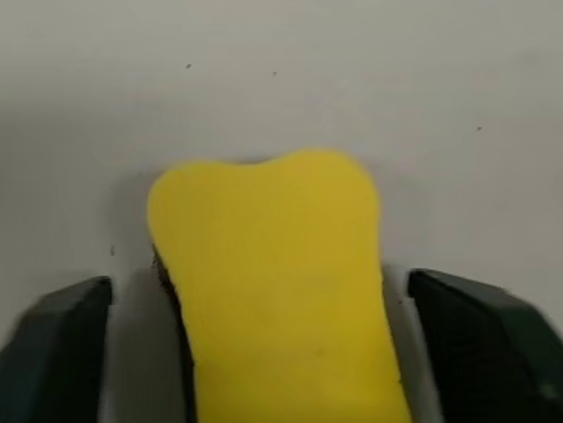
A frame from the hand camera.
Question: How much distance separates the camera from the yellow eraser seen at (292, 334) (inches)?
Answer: 3.5 inches

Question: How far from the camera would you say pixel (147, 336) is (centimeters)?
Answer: 10.5 centimeters

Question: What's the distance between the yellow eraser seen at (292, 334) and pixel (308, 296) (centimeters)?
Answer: 1.0 centimeters

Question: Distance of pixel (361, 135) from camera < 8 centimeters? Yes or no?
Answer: no

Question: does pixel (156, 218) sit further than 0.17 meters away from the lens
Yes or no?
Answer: no

